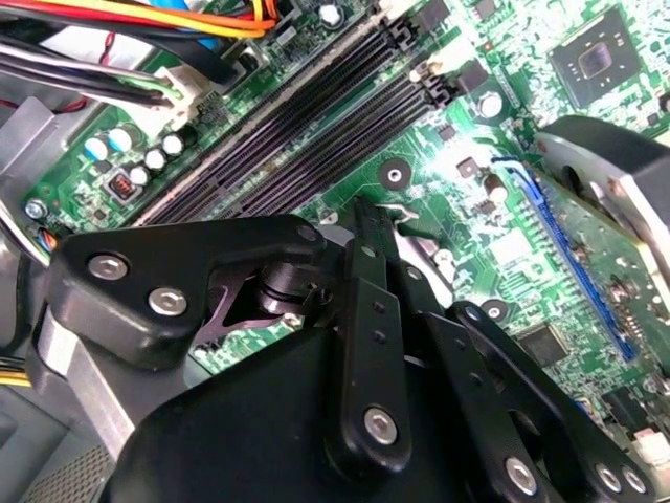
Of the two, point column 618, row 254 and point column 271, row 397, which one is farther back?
point column 618, row 254

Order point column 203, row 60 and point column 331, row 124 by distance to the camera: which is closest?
point column 203, row 60

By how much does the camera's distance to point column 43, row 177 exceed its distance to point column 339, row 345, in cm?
7.6 centimetres

